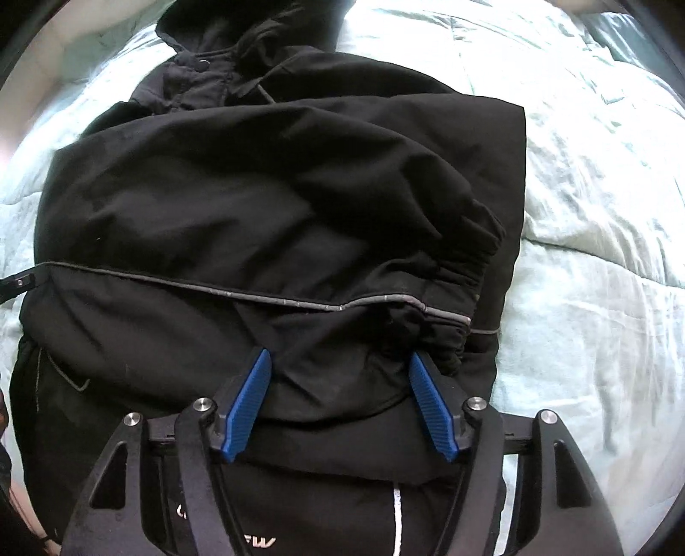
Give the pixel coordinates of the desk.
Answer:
There isn't a desk in this view.
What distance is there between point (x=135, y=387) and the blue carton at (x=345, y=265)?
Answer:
This photo doesn't show any blue carton.
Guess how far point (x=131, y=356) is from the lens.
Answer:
9.6 cm
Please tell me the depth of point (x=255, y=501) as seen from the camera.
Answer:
9.4 cm
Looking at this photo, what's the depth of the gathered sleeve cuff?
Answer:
10.2 cm
